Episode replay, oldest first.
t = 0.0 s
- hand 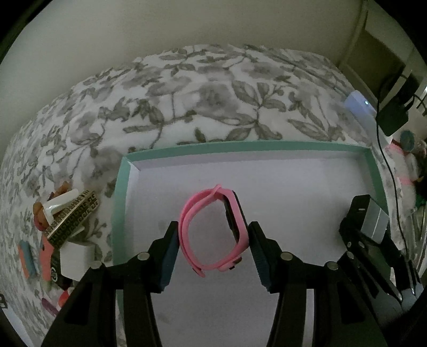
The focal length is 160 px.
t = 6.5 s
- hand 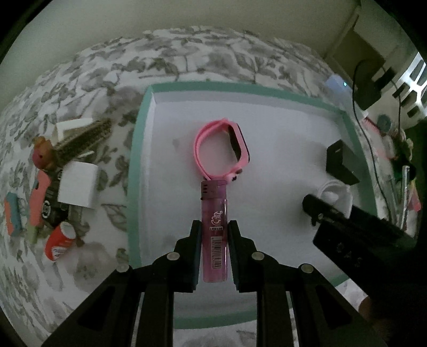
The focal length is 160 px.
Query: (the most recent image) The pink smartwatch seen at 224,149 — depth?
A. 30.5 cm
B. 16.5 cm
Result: B. 16.5 cm
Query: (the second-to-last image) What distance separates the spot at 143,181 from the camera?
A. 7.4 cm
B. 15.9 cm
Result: B. 15.9 cm
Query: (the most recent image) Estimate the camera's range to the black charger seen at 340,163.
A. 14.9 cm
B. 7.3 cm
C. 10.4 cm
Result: A. 14.9 cm
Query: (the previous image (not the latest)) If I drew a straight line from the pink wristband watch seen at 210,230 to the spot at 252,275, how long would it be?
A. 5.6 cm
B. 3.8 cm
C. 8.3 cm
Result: A. 5.6 cm
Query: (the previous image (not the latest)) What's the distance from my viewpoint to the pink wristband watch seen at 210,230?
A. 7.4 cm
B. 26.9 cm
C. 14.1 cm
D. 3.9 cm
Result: C. 14.1 cm
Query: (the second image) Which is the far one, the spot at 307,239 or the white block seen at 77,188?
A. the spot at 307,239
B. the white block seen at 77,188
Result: A. the spot at 307,239
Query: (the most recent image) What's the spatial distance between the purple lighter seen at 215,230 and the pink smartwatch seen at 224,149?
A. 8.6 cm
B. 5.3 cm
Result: A. 8.6 cm
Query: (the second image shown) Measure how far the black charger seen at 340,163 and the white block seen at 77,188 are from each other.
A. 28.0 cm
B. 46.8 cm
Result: A. 28.0 cm
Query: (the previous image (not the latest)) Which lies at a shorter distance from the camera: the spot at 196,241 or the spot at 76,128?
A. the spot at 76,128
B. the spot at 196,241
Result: B. the spot at 196,241
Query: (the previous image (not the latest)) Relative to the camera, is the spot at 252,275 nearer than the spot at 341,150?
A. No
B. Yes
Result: B. Yes
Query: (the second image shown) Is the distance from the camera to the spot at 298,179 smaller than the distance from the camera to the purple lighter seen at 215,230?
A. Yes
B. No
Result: B. No
